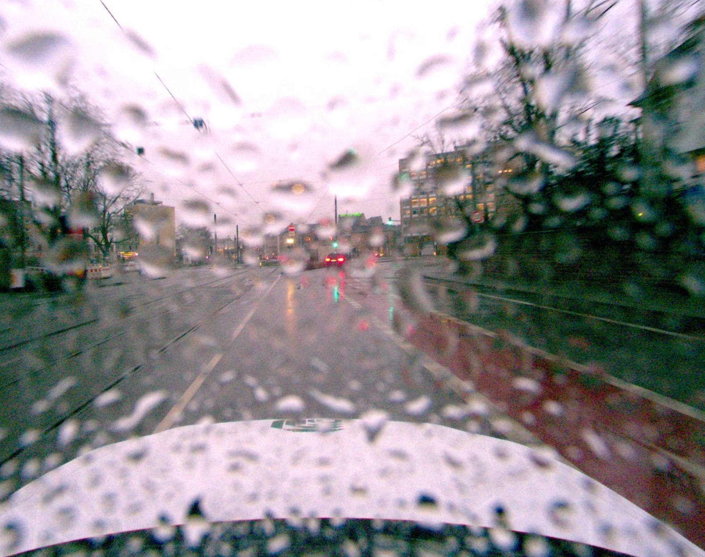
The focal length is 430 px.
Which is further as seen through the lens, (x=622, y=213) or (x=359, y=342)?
(x=622, y=213)

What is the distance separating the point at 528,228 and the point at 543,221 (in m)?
0.93

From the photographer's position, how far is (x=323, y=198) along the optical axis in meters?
36.6

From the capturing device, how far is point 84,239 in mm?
25300

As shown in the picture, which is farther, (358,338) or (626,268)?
(626,268)

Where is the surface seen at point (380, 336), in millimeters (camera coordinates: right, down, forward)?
(461, 1036, 8132)

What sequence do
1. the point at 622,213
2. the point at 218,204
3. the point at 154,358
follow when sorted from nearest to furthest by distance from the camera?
the point at 154,358 → the point at 218,204 → the point at 622,213

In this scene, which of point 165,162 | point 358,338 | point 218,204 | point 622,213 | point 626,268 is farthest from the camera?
point 622,213

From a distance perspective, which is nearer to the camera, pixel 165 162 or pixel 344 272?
pixel 165 162

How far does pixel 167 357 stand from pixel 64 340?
2873 mm

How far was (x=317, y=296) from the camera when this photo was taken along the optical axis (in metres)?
37.2

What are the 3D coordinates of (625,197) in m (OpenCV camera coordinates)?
(12.23, -3.68, 21.24)

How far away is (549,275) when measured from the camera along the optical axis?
2152 cm

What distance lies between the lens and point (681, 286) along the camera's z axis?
14672mm

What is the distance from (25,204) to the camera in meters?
21.7

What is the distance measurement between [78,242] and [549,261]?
2648 cm

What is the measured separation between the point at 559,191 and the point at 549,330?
1793 centimetres

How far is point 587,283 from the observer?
18868 millimetres

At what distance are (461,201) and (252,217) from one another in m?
22.9

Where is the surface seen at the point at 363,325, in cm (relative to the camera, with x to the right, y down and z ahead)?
(17, 99, 962)

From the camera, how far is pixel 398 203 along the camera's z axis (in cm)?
2355

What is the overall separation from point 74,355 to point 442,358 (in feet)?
18.9

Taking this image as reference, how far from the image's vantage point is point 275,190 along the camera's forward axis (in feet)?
132
